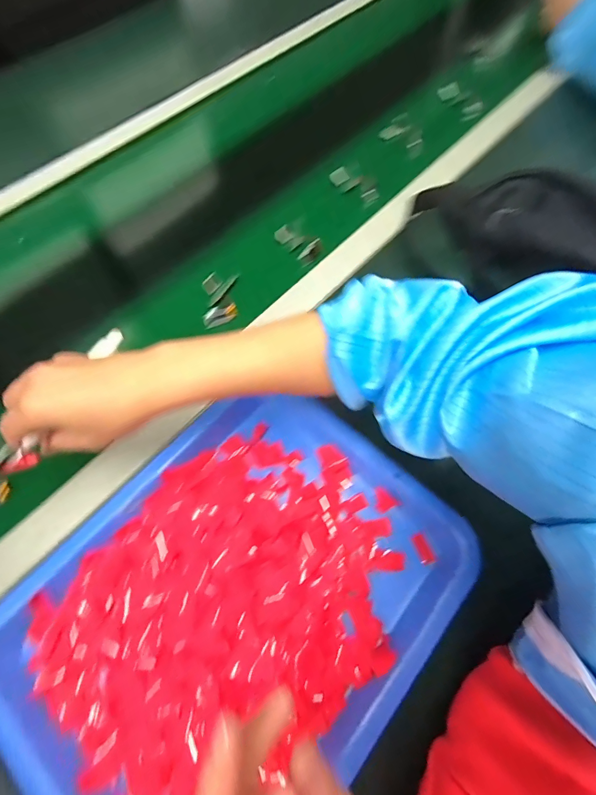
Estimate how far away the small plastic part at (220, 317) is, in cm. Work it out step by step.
Edge pixels: (203, 321), (237, 309)
Real size ≈ 4.2 cm
Apparent size = sqrt((237 - 203)^2 + (321 - 309)^2) = 36 px
Focal length ≈ 380 px
Depth = focal length * real size / apparent size = 380 * 4.2 / 36 = 44.3 cm
